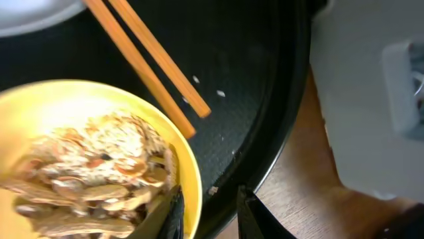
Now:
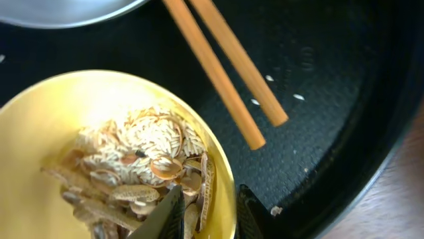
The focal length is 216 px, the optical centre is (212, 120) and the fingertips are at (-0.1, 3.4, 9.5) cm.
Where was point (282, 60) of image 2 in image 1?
[205, 65]
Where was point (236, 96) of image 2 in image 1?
[168, 97]
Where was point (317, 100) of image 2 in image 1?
[235, 95]
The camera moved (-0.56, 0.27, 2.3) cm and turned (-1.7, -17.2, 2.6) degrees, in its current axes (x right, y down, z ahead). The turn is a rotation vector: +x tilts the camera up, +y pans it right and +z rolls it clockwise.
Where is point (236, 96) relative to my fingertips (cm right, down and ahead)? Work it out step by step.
Same point in image 1: (168, 97)
Lens distortion: small
With the camera's turn undone = (168, 97) rotated by (1.7, 17.2, -2.6) degrees = (232, 91)
Disparity in y = 91 - 96 = -5 px, too small to triangulate
Depth ≈ 10.3 cm
Right of the camera = (x - centre x) · depth / focal length = (236 - 212) · 10.3 / 216 = 1.1 cm
Down from the camera = (y - centre y) · depth / focal length = (96 - 120) · 10.3 / 216 = -1.1 cm
From the fingertips = (right, down, depth) - fingertips = (1.1, -1.1, 10.3) - (-0.1, 3.4, 9.5) = (1.2, -4.5, 0.8) cm
Between the fingers? no
